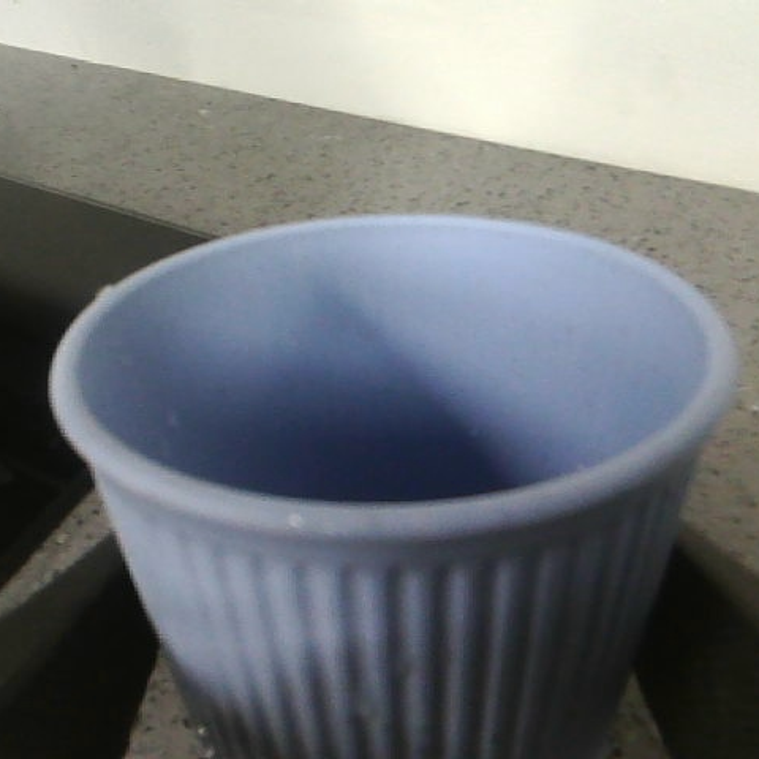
Along where the gripper points, the separation between its tips and the light blue ribbed cup located at [391, 446] is 1.7 centimetres.
In the gripper's frame, the light blue ribbed cup located at [391, 446] sits relative to its pointing line, up or down, at 1.3 centimetres up.
The horizontal offset in the image from the tool tip to the light blue ribbed cup located at [391, 446] is 0.3 centimetres to the left.
